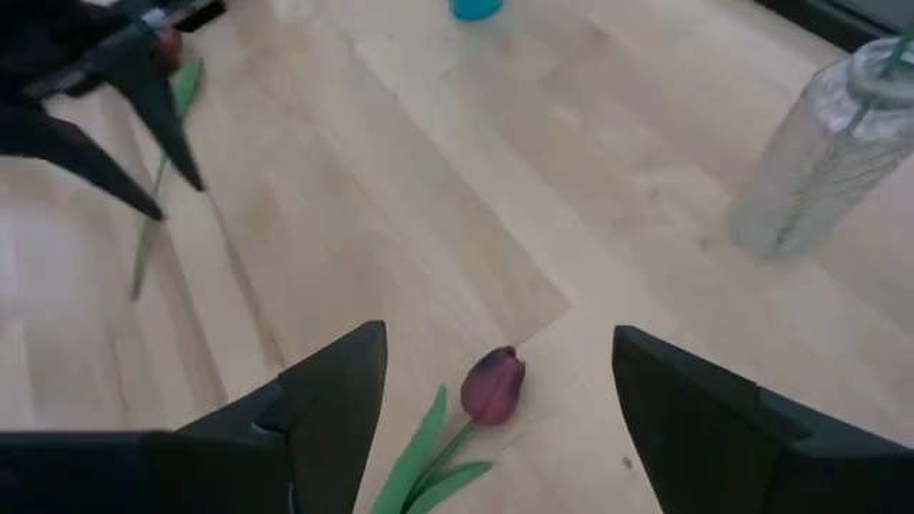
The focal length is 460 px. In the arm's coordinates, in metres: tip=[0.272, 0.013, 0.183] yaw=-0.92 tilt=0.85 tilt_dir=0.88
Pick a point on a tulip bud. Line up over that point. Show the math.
Tulip bud: pixel (490, 390)
Going straight down, the gripper lands at: (555, 429)
Gap right in the image ≈ -0.033 m
Gap up in the image ≈ 0.019 m
Image right, in the arm's axes = (cos(yaw), sin(yaw)) = (cos(-0.92), sin(-0.92)) = (0.606, -0.796)
Image up, in the arm's axes = (-sin(yaw), cos(yaw)) = (0.796, 0.606)
Move = gap right × image right + gap up × image up = -0.033 × (0.606, -0.796) + 0.019 × (0.796, 0.606) = (-0.005, 0.038) m
Target = tip + move = (0.272, 0.013) + (-0.005, 0.038) = (0.267, 0.051) m
Length of the move = √((-0.005)² + 0.038²) = 0.038 m
Already lined up (within 0.02 m)? 0.038 ≥ 0.02, so no
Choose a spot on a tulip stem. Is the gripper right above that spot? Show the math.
Tulip stem: pixel (459, 441)
Going straight down, the gripper lands at: (555, 429)
Gap right in the image ≈ -0.058 m
Gap up in the image ≈ -0.007 m
Image right, in the arm's axes = (cos(yaw), sin(yaw)) = (cos(-0.92), sin(-0.92)) = (0.606, -0.796)
Image up, in the arm's axes = (-sin(yaw), cos(yaw)) = (0.796, 0.606)
Move = gap right × image right + gap up × image up = -0.058 × (0.606, -0.796) + (-0.007) × (0.796, 0.606) = (-0.041, 0.042) m
Target = tip + move = (0.272, 0.013) + (-0.041, 0.042) = (0.231, 0.055) m
Length of the move = √((-0.041)² + 0.042²) = 0.059 m
Lined up (within 0.02 m)? 0.059 ≥ 0.02, so no
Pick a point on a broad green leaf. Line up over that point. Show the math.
Broad green leaf: pixel (410, 463)
Going straight down, the gripper lands at: (555, 429)
Gap right in the image ≈ -0.083 m
Gap up in the image ≈ -0.020 m
Image right, in the arm's axes = (cos(yaw), sin(yaw)) = (cos(-0.92), sin(-0.92)) = (0.606, -0.796)
Image up, in the arm's axes = (-sin(yaw), cos(yaw)) = (0.796, 0.606)
Move = gap right × image right + gap up × image up = -0.083 × (0.606, -0.796) + (-0.020) × (0.796, 0.606) = (-0.066, 0.054) m
Target = tip + move = (0.272, 0.013) + (-0.066, 0.054) = (0.206, 0.067) m
Length of the move = √((-0.066)² + 0.054²) = 0.085 m
Already lined up (within 0.02 m)? 0.085 ≥ 0.02, so no
